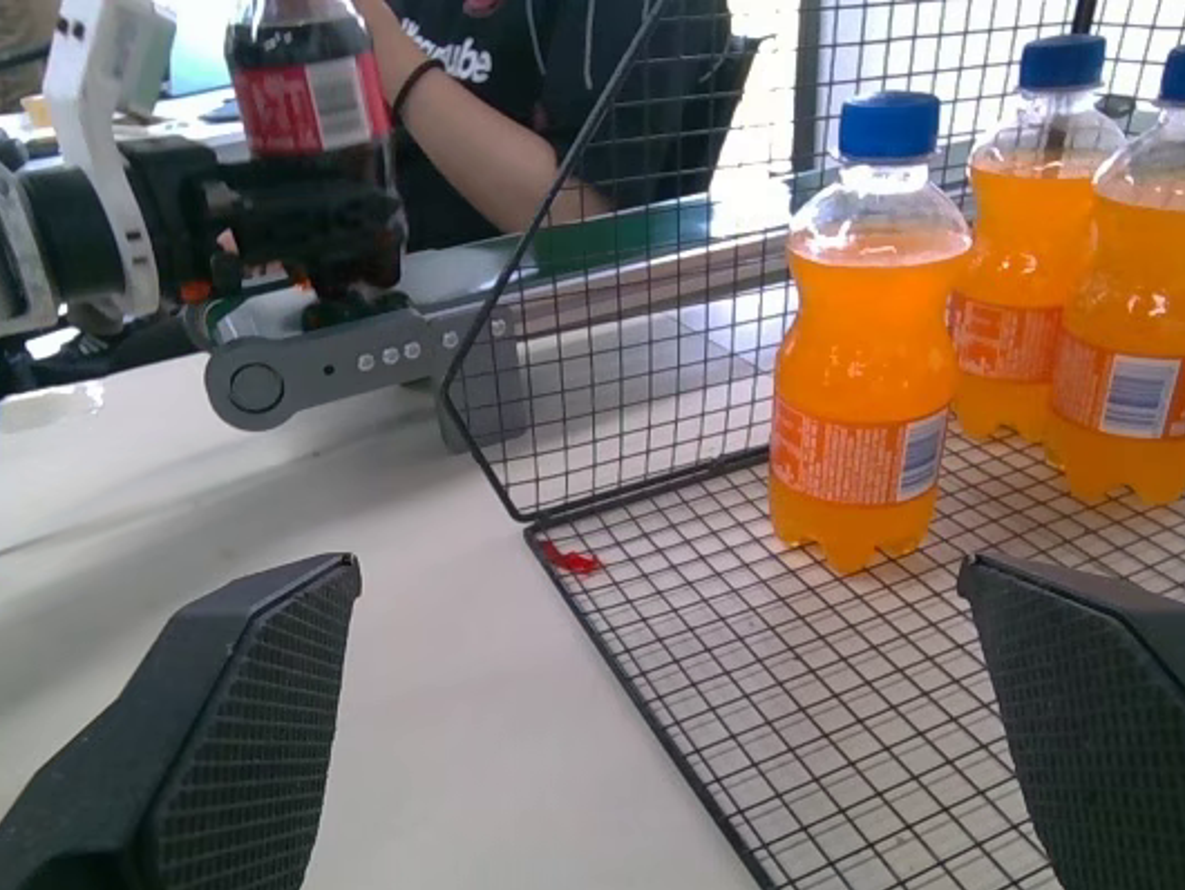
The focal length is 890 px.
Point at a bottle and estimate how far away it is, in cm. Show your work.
Position in the image: (879, 244)
Opposite edges: (850, 572), (891, 93)
Span in the image = √((891 − 850)² + (572 − 93)²) = 481 px
Physical span ≈ 16.1 cm
Depth = focal length × physical span ÷ span in the image = 890 × 16.1 ÷ 481 = 29.8 cm
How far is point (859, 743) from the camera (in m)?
0.266
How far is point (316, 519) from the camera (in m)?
0.407
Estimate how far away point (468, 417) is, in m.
0.432
